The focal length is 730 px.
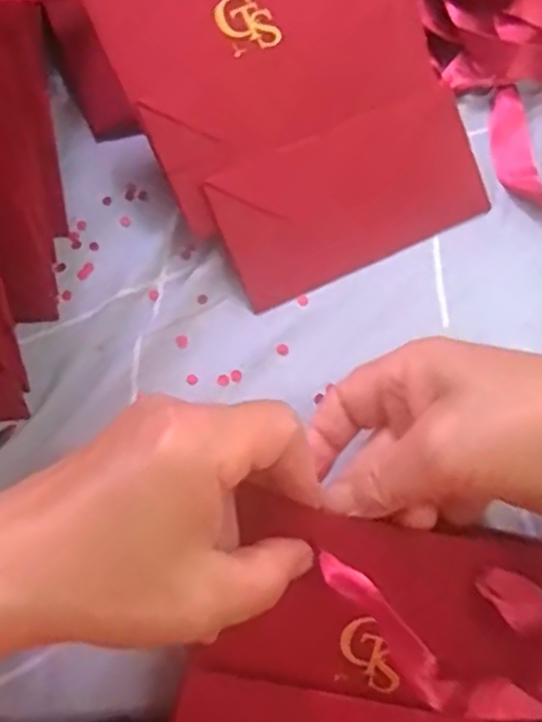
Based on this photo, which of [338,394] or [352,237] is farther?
[352,237]

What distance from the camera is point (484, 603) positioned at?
10.82 inches

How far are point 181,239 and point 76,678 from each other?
0.672 feet

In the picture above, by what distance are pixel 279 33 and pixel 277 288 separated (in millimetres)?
127

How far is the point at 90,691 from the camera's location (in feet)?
1.02

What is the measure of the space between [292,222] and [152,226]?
0.07m

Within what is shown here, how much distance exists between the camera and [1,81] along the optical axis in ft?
0.99

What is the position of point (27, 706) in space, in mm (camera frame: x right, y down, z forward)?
(-98, 140, 314)

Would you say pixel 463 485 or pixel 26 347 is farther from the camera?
pixel 26 347

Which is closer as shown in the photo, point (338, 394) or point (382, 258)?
point (338, 394)

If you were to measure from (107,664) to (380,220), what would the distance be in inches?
9.45

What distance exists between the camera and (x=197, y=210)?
354 millimetres

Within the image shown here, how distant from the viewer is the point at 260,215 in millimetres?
359

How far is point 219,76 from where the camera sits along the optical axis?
13.79 inches

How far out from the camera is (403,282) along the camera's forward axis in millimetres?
370

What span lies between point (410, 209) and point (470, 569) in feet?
0.61

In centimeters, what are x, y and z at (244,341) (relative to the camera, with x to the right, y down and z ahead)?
(-1.2, -1.0, 35.9)

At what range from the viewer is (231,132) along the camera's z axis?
0.35 m

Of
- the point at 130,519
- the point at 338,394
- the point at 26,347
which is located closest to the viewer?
the point at 130,519

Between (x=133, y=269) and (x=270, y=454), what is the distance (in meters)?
0.16

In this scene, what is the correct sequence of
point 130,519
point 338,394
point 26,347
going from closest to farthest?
point 130,519 → point 338,394 → point 26,347

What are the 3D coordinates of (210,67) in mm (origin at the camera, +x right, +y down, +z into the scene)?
(-28, -143, 350)

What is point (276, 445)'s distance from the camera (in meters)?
0.25
